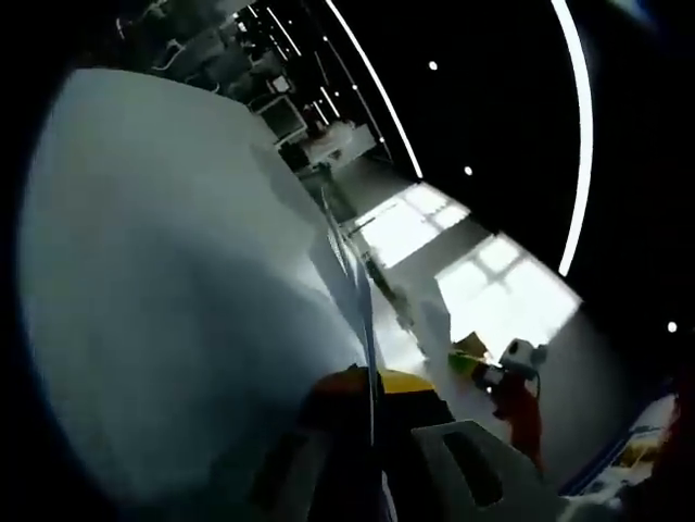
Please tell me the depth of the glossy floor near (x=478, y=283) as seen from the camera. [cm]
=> 283.6 cm
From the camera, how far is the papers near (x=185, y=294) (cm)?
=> 9.2 cm
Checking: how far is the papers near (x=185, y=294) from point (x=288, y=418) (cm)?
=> 9.1 cm
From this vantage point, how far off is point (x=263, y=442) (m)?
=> 0.076 m
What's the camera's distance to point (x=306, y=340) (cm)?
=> 19.6 cm
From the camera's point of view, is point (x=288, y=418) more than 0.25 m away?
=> no
